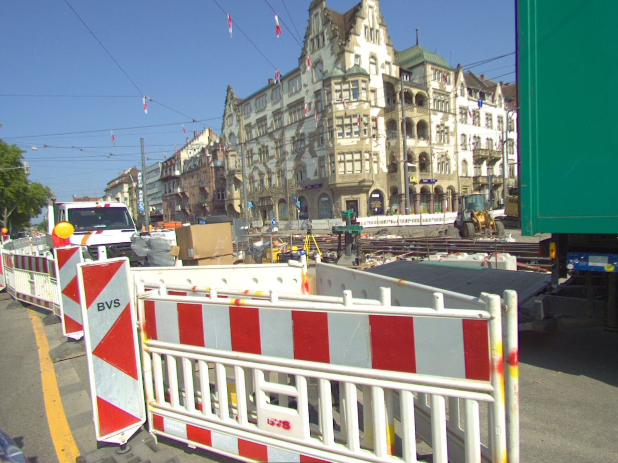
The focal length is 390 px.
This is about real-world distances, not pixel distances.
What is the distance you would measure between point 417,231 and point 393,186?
1313cm

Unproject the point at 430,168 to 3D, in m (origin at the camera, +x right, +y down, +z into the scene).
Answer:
(13.93, -7.09, 44.92)

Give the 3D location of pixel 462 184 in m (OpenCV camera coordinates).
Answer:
(20.50, -6.09, 52.61)

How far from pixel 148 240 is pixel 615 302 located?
253 inches

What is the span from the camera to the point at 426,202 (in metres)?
48.3

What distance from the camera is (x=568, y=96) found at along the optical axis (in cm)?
300

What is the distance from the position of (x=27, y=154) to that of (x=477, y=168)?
200 feet

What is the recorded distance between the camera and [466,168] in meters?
53.5

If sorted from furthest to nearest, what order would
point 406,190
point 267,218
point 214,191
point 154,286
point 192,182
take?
1. point 192,182
2. point 214,191
3. point 267,218
4. point 406,190
5. point 154,286

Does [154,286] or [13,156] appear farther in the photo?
[13,156]

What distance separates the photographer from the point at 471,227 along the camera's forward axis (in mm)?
23684

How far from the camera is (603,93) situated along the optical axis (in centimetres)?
288

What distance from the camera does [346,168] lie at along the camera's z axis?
1576 inches

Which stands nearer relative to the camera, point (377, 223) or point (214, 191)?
point (377, 223)

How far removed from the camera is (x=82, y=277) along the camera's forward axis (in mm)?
4542

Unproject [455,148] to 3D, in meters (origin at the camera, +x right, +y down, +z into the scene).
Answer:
(17.93, -9.90, 48.10)

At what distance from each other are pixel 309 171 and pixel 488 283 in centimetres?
4093

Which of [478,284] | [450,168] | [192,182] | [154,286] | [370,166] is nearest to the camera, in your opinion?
[478,284]

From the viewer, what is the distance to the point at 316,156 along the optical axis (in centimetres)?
4400

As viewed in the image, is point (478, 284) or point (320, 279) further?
point (320, 279)

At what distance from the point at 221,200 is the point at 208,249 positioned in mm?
64952

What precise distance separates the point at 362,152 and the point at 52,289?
118 feet

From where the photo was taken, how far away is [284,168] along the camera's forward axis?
49.1m
